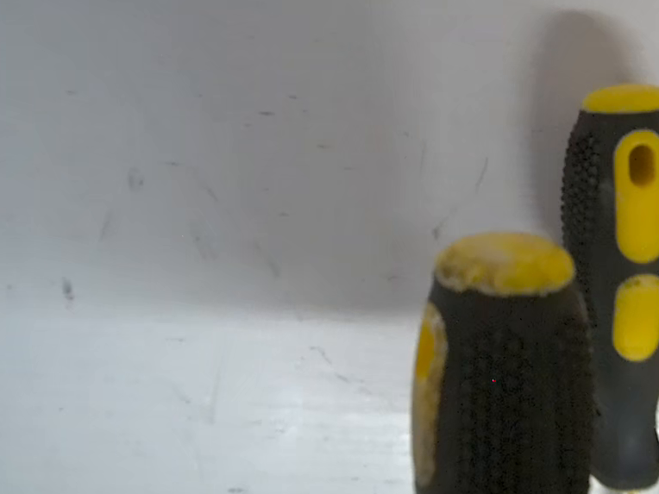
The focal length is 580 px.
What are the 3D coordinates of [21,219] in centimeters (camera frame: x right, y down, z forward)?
(-6.2, -0.6, 15.0)

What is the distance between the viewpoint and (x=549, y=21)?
11.2cm

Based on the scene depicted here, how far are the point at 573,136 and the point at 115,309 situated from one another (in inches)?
4.25

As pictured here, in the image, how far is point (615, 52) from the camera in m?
0.110

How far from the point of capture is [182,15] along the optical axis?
0.431ft

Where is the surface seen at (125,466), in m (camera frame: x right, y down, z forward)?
(-0.045, 0.050, 0.160)

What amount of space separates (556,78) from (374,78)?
1.51 inches

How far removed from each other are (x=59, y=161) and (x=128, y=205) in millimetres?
16

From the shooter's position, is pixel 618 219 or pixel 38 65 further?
pixel 38 65

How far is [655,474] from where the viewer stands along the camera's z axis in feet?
0.376

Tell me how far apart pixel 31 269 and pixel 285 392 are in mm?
60

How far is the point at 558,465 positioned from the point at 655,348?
0.175ft

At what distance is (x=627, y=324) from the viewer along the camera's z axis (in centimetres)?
10.2

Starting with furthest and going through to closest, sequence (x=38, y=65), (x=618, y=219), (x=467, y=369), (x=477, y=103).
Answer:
(x=38, y=65), (x=477, y=103), (x=618, y=219), (x=467, y=369)

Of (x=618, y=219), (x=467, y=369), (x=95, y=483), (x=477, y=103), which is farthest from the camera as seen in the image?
(x=95, y=483)

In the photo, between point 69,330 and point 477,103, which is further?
point 69,330

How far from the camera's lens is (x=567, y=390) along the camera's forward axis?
64 millimetres

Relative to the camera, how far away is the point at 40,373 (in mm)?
159

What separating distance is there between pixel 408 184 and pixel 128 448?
9.1 cm

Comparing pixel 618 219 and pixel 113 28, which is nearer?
pixel 618 219

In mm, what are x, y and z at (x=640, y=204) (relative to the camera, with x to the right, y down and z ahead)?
(56, -7, 94)

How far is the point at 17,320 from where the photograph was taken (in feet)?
0.514

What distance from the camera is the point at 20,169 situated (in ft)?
0.484
